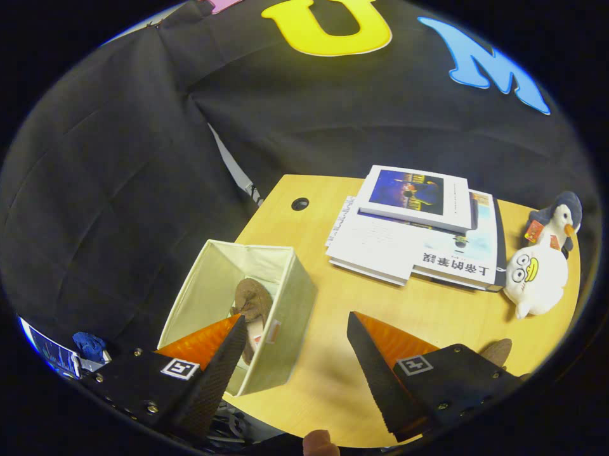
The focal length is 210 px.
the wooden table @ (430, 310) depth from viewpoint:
31.8 cm
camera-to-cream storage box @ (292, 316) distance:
30.4 cm
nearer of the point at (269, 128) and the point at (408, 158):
the point at (408, 158)
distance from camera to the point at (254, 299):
40.0 cm
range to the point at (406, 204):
38.4 cm
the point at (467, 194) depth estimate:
34.5 cm
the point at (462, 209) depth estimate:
32.8 cm
